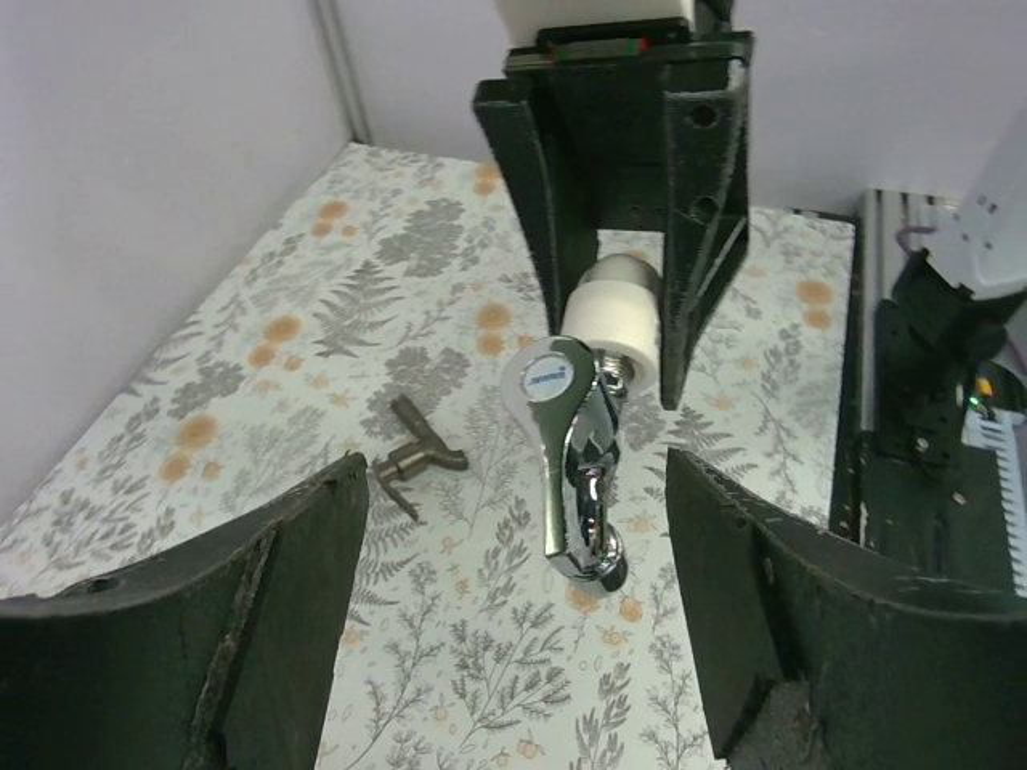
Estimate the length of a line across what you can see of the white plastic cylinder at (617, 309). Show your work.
Real size ≈ 3.7 cm
Endpoints: (583, 281), (658, 343)
Apparent size = √((658 - 583)² + (343 - 281)²) = 97 px
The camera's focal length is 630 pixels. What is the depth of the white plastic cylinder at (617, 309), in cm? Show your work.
Depth = focal length · real size / apparent size = 630 · 3.7 / 97 = 24.0 cm
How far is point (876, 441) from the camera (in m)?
0.57
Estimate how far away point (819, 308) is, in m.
0.68
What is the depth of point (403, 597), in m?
0.51
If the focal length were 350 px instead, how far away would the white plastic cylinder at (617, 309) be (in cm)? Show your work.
Depth = focal length · real size / apparent size = 350 · 3.7 / 97 = 13.4 cm
